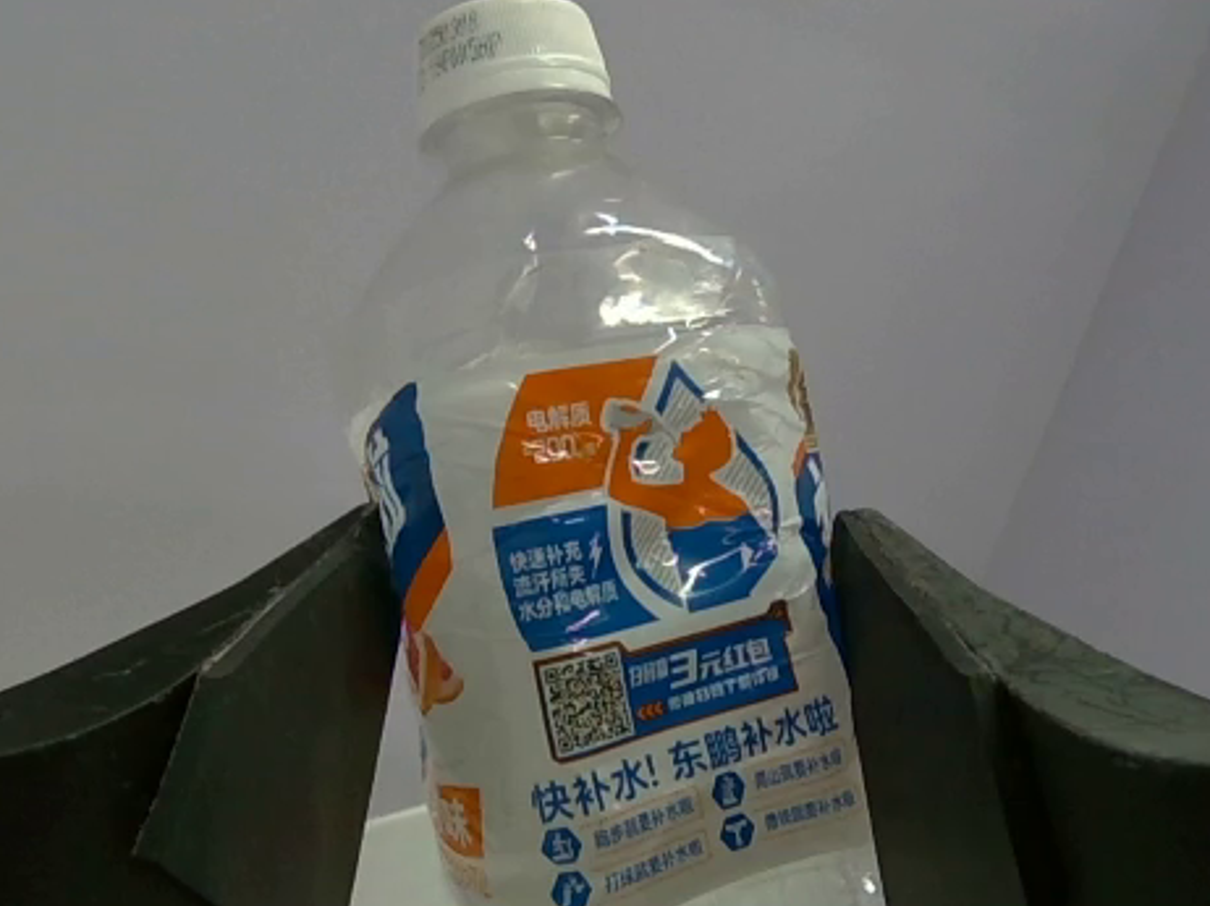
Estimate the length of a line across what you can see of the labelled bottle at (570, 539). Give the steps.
Actual size ~ 5.6 cm
Endpoints: (395, 576), (823, 486)
Size in the image = sqrt((823 - 395)**2 + (576 - 486)**2) = 437 px
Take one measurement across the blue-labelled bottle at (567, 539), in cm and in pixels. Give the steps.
Actual size ~ 5.6 cm
Endpoints: (393, 576), (823, 486)
Size in the image = sqrt((823 - 393)**2 + (576 - 486)**2) = 439 px
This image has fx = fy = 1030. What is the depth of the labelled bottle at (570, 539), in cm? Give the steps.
Depth = focal length * actual size / size in the image = 1030 * 5.6 / 437 = 13.2 cm
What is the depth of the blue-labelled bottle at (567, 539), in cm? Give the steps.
Depth = focal length * actual size / size in the image = 1030 * 5.6 / 439 = 13.1 cm
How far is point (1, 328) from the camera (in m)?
0.361
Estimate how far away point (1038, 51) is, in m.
0.507
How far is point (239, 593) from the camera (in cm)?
10.9
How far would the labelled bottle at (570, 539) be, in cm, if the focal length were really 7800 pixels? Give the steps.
Depth = focal length * actual size / size in the image = 7800 * 5.6 / 437 = 100.0 cm
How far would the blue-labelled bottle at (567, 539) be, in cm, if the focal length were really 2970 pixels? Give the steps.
Depth = focal length * actual size / size in the image = 2970 * 5.6 / 439 = 37.9 cm
